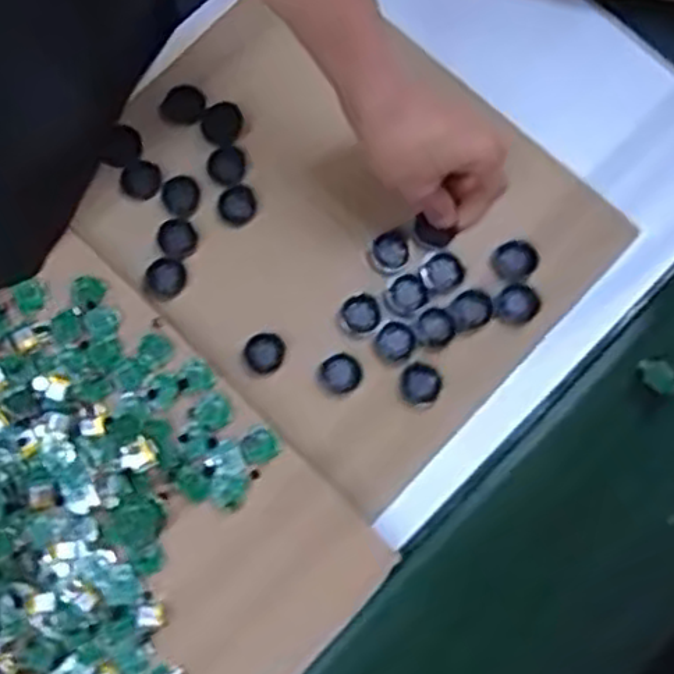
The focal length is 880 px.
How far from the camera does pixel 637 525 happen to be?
2.198 feet

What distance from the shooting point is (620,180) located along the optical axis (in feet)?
2.369

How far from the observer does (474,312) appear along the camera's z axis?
2.165 ft

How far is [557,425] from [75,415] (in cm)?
35.0

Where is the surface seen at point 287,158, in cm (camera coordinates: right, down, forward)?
(-3.9, -14.0, 67.8)

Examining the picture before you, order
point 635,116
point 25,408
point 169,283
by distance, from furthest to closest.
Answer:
point 635,116
point 169,283
point 25,408

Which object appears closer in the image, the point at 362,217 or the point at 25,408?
the point at 25,408

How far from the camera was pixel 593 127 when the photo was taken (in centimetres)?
72.8

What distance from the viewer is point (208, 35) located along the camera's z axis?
66.1 centimetres

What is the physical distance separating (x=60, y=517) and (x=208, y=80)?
0.345 meters

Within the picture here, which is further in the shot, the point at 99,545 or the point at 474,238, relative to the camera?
the point at 474,238

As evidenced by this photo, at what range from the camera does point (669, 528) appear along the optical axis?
0.664 metres

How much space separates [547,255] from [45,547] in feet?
1.332

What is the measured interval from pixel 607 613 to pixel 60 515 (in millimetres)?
387

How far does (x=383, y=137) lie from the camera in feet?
1.822

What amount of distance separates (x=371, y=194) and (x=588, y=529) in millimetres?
287

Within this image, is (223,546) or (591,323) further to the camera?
(591,323)

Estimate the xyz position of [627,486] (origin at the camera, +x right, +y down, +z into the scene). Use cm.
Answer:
(20.1, 10.3, 67.3)

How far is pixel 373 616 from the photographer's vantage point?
0.713 metres

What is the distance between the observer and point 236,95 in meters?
0.672

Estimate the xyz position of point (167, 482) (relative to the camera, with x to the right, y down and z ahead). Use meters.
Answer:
(-0.114, 0.097, 0.591)

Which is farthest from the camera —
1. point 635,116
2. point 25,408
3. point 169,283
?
point 635,116

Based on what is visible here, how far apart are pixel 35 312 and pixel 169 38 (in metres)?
0.239
